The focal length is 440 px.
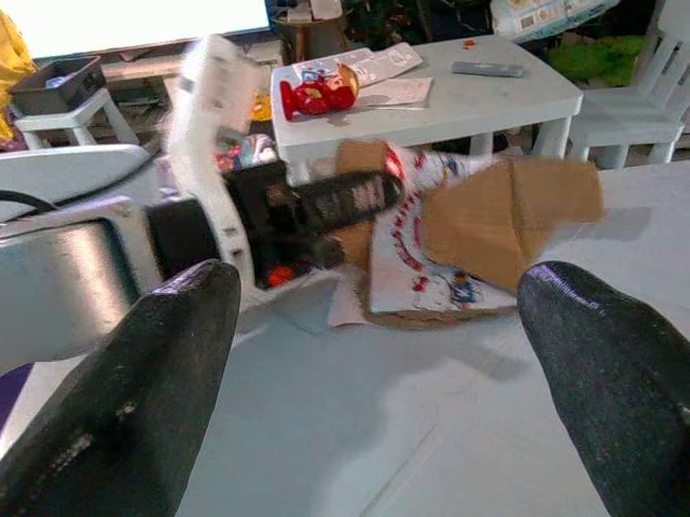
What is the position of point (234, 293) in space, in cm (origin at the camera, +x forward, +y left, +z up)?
(10.2, 2.6, -1.0)

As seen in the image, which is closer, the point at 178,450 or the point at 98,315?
the point at 178,450

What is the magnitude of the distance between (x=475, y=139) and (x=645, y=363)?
1228 mm

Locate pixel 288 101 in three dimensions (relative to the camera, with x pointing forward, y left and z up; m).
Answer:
(0.915, 0.121, 0.315)

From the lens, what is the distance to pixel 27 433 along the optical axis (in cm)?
6.0

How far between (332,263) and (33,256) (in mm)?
111

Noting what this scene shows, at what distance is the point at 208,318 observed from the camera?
0.081m

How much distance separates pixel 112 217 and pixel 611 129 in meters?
1.098

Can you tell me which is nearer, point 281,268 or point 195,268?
point 195,268

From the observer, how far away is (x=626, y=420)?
6.7 centimetres

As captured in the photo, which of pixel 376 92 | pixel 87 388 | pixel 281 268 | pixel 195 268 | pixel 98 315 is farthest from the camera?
pixel 376 92

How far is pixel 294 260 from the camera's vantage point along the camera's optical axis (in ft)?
0.673

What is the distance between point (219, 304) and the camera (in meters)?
0.089

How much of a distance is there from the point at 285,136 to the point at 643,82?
870mm

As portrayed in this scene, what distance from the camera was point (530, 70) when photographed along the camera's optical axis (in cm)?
94.6

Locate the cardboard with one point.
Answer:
(485,221)

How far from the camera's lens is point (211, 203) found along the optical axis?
0.185m

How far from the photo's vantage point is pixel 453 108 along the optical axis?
900 millimetres
